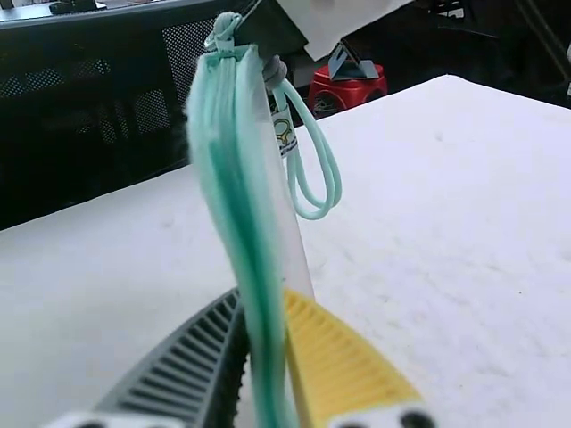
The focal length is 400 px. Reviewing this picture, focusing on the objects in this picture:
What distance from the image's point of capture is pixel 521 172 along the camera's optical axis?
1.460 ft

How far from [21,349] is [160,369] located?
0.282m

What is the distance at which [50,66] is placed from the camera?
1.507 ft

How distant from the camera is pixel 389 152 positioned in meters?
0.501

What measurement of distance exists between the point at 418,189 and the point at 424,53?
4.127 feet

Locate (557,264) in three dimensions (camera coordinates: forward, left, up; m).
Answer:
(0.335, -0.226, -0.041)

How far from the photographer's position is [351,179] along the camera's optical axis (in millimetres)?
459

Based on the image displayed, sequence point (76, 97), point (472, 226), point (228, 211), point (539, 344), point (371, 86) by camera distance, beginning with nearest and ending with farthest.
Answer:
point (228, 211), point (539, 344), point (472, 226), point (76, 97), point (371, 86)

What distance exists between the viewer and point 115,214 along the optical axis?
44.1 cm

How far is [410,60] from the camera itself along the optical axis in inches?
60.74

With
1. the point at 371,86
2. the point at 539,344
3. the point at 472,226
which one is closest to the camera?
the point at 539,344

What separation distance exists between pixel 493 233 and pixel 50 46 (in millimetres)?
495

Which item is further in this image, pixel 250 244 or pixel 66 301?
pixel 66 301

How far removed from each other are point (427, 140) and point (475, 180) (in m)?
0.100

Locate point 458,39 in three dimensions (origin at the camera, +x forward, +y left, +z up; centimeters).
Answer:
(138.5, -59.3, 59.9)

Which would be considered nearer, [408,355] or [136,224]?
[408,355]

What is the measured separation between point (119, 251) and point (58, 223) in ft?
0.330

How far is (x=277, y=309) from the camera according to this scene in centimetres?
12.4

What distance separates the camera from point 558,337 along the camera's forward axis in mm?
281

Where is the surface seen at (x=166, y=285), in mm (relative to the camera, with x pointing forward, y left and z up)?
(349, 103, -62)

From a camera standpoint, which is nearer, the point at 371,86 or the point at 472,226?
the point at 472,226

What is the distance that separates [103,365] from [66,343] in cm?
4.2

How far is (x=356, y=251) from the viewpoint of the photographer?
36.5cm
